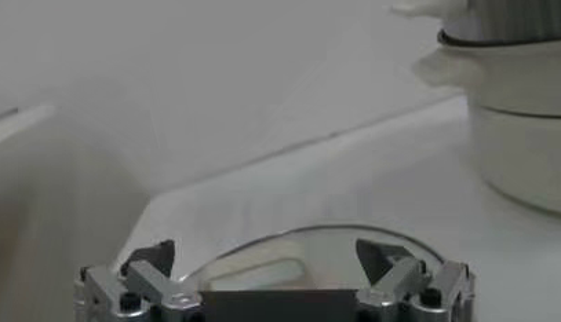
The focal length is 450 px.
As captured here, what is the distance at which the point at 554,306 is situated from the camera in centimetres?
30.0

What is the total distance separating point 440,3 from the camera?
0.36m

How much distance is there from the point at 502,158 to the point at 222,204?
0.35m

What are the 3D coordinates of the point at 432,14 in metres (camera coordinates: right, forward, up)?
(0.119, 0.365, 0.117)

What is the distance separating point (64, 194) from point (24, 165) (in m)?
0.08

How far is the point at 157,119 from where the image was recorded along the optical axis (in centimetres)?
72.0

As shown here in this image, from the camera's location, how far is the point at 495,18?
0.34 metres

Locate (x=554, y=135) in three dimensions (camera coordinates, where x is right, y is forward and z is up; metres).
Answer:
(0.194, 0.336, 0.019)

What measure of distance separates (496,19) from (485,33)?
0.02 metres

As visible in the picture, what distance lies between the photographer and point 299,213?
20.60 inches

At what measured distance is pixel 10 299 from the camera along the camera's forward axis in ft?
2.68

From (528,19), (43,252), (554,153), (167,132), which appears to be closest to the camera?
(528,19)

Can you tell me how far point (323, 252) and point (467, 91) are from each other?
0.19m

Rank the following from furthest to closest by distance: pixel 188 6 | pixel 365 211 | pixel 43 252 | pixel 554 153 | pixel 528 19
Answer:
1. pixel 43 252
2. pixel 188 6
3. pixel 365 211
4. pixel 554 153
5. pixel 528 19

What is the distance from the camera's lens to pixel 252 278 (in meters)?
0.33

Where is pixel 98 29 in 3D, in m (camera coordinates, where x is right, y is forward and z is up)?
(-0.284, 0.674, 0.204)

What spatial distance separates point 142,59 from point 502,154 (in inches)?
20.59

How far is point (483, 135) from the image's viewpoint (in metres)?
0.41

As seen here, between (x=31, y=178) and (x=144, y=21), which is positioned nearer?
(x=144, y=21)

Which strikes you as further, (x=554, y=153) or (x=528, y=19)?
(x=554, y=153)

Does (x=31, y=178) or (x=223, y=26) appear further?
(x=31, y=178)

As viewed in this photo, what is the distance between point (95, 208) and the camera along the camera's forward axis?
0.77 meters

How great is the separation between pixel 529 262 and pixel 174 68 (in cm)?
54.1
